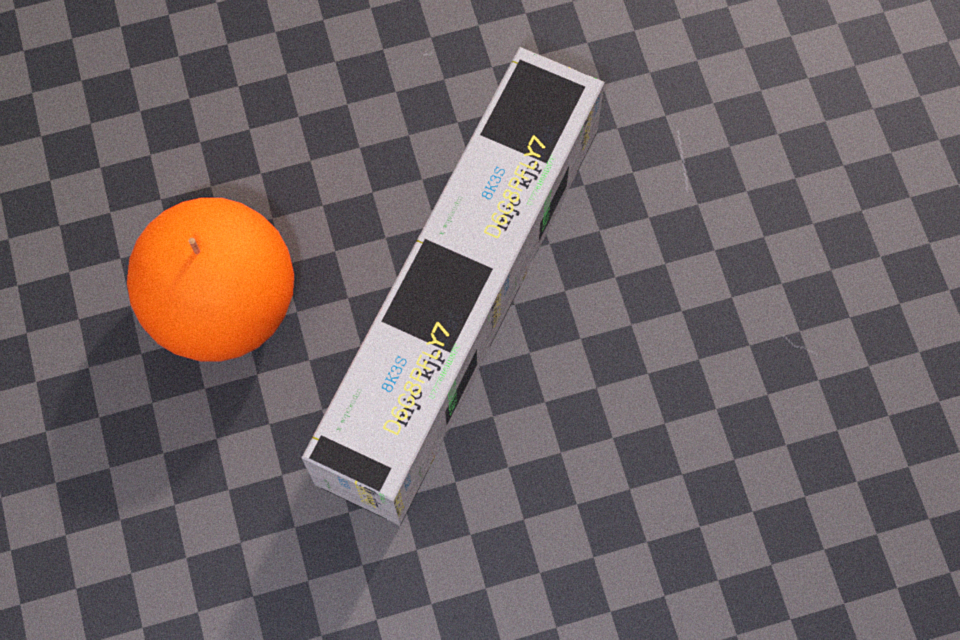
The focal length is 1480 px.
<question>am i right that the spot at pixel (253, 302) is further from camera than the spot at pixel (574, 30)</question>
<answer>no</answer>
<question>am i right that the spot at pixel (234, 304) is further from camera than the spot at pixel (361, 92)</question>
<answer>no</answer>
<question>Give me the depth of the box seen at (455, 288).</question>
<answer>around 56.2 cm</answer>
